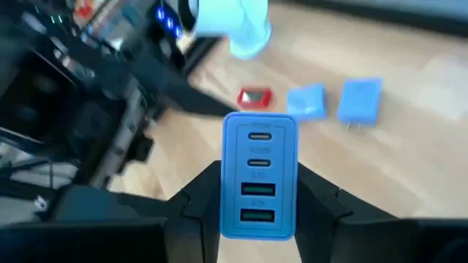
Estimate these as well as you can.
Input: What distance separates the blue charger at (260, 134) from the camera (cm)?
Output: It's about 8.7 cm away.
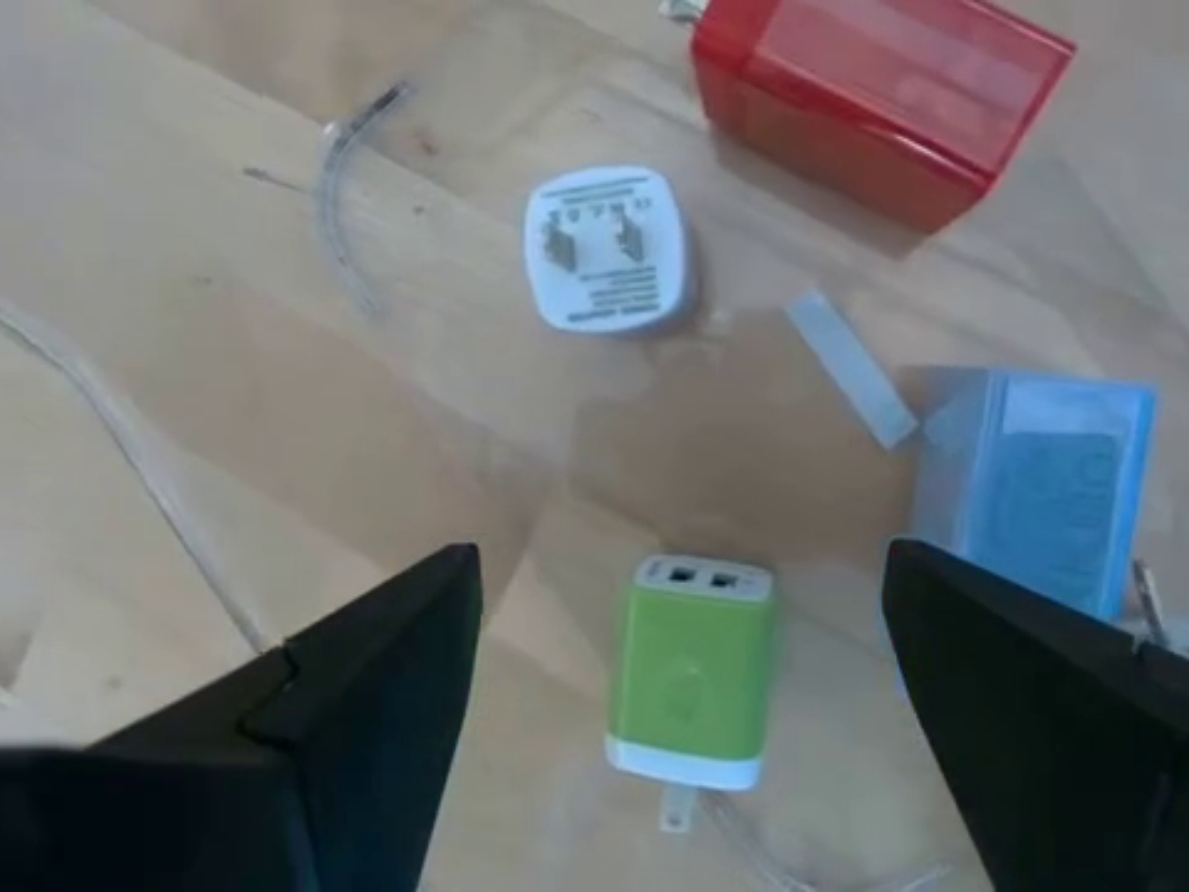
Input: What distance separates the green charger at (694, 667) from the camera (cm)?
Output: It's about 15.6 cm away.
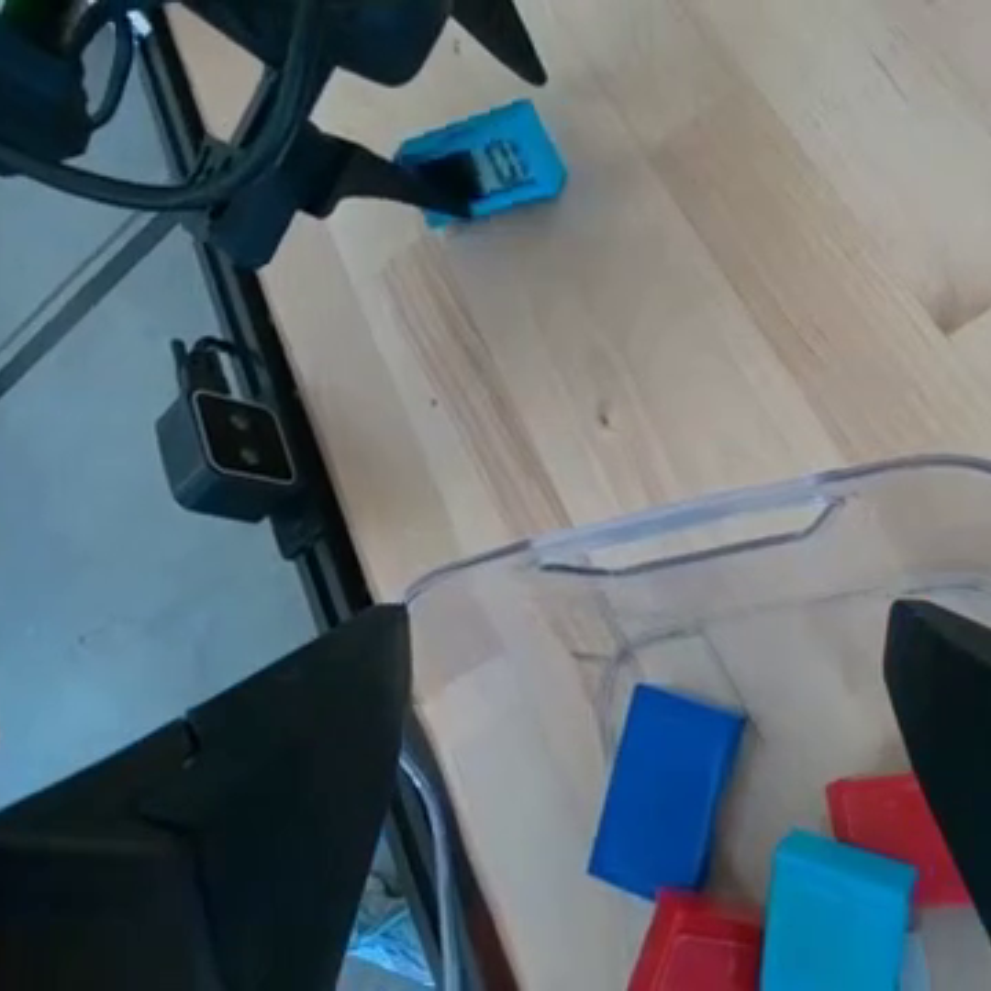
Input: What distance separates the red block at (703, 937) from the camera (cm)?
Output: It's about 25.0 cm away.
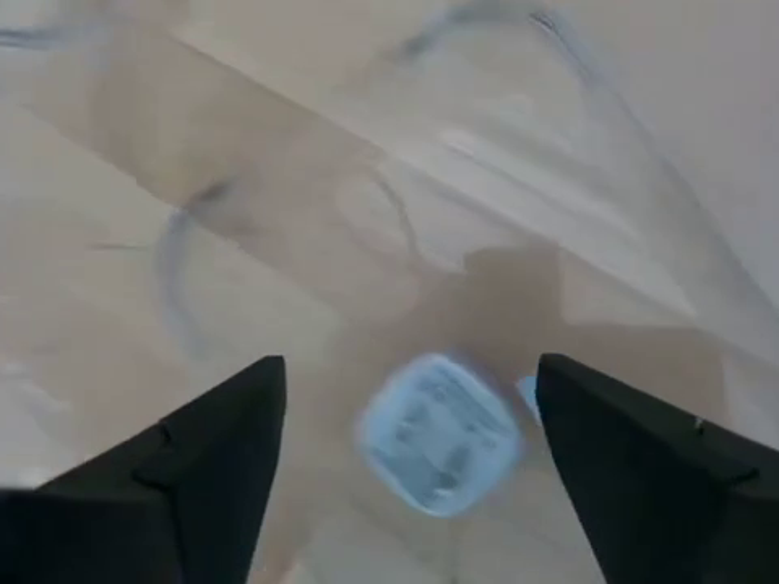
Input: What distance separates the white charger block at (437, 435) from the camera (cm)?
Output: It's about 11.2 cm away.
